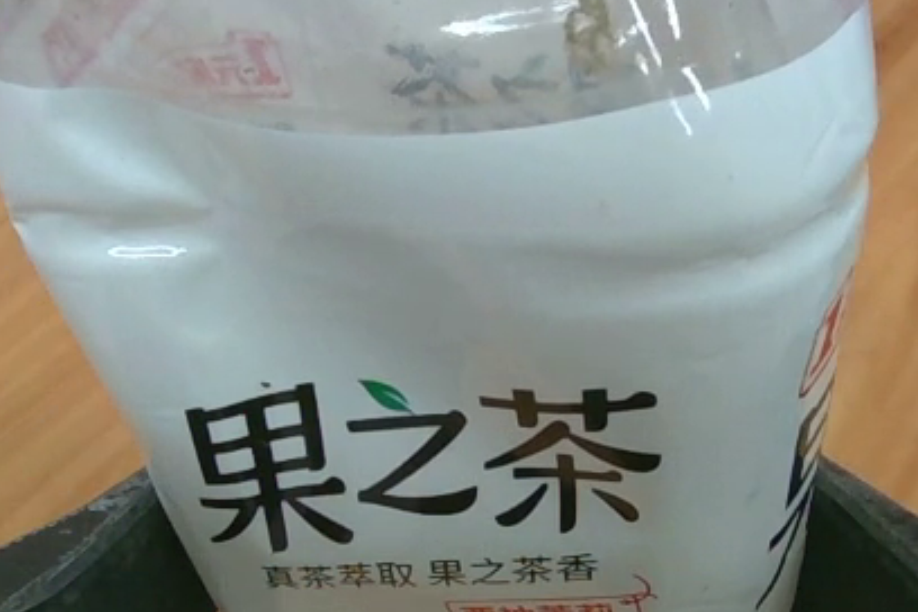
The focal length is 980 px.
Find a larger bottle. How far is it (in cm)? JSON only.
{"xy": [433, 79], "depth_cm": 7.4}
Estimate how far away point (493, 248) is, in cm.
7.3
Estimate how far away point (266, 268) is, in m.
0.080
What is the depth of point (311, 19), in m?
0.076
